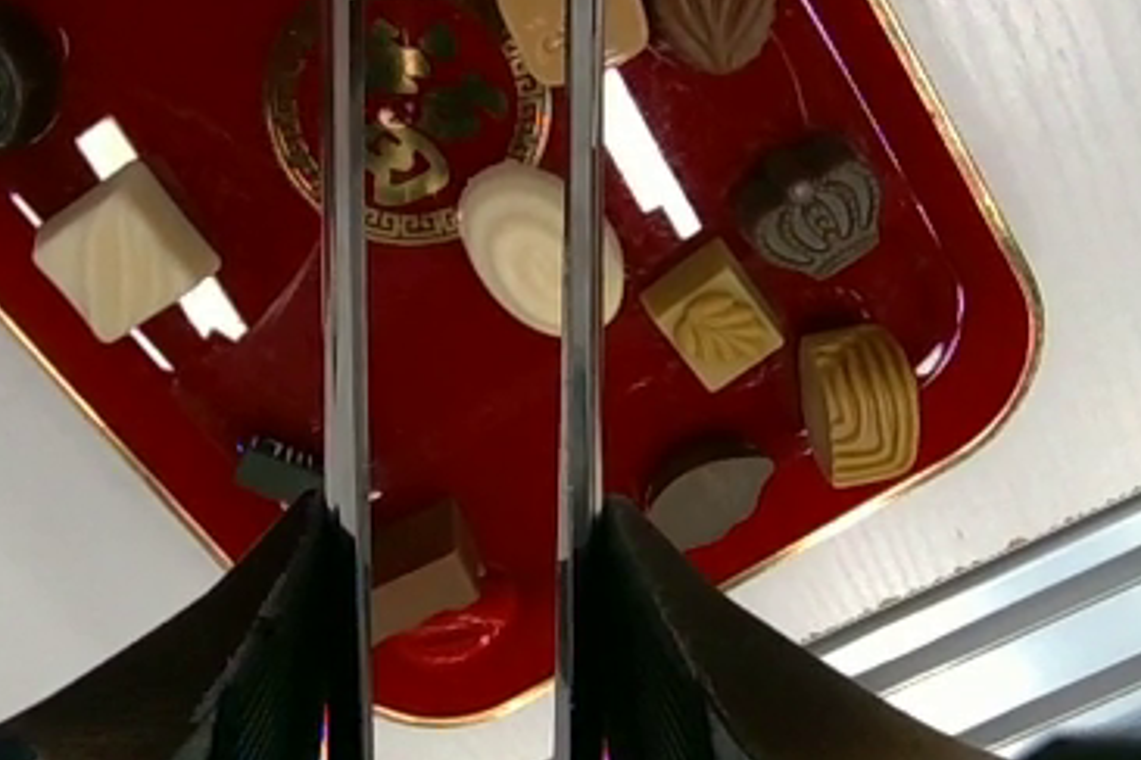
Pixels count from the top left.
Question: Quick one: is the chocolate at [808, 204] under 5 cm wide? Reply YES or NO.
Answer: YES

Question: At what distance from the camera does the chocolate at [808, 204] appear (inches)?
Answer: Approximately 8.9 in.

